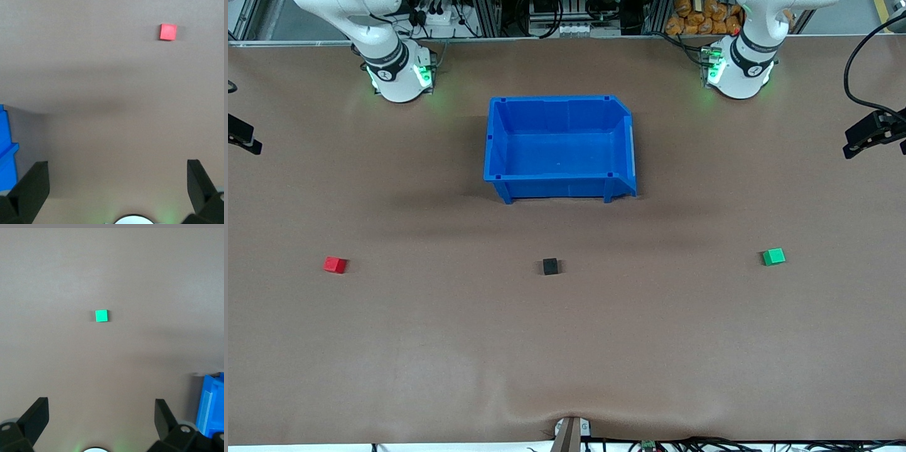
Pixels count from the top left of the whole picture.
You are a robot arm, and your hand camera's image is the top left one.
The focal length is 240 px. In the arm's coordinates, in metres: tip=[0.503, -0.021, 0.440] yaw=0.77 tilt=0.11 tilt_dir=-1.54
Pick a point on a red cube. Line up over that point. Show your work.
Red cube: at (168, 31)
Where the gripper would land: (140, 69)
Offset right in the picture ≈ 0.066 m
Offset up in the picture ≈ 0.093 m
Picture right, in the arm's axes = (cos(yaw), sin(yaw)) = (cos(0.77), sin(0.77)) = (0.718, 0.696)
Picture up, in the arm's axes = (-sin(yaw), cos(yaw)) = (-0.696, 0.718)
Move = offset right × picture right + offset up × picture up = 0.066 × (0.718, 0.696) + 0.093 × (-0.696, 0.718) = (-0.017, 0.113) m
New position = tip + move = (0.503, -0.021) + (-0.017, 0.113) = (0.486, 0.092) m
Length of the move = √((-0.017)² + 0.113²) = 0.114 m
Lined up already (within 0.02 m)? 0.114 ≥ 0.02, so no
